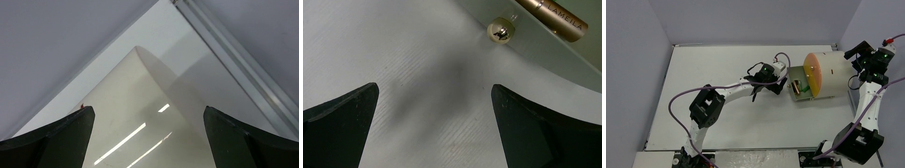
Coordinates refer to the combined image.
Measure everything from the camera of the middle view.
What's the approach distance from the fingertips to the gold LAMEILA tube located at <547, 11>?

Approx. 66 mm

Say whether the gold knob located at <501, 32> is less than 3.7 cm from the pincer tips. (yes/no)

No

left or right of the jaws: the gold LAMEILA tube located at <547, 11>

Right

